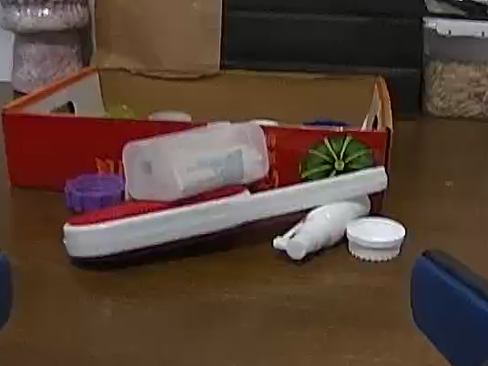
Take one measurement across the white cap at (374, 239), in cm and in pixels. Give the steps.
Physical size ≈ 3.9 cm
Edge pixels: (347, 239), (403, 239)
Apparent size = 403 − 347 = 56 px
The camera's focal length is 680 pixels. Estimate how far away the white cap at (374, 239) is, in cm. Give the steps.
Depth = focal length × physical size ÷ apparent size = 680 × 3.9 ÷ 56 = 47.4 cm
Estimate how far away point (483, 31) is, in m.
0.777
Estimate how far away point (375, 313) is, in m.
0.376
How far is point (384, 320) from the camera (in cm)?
36.8
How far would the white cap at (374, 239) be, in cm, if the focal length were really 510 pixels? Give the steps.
Depth = focal length × physical size ÷ apparent size = 510 × 3.9 ÷ 56 = 35.5 cm
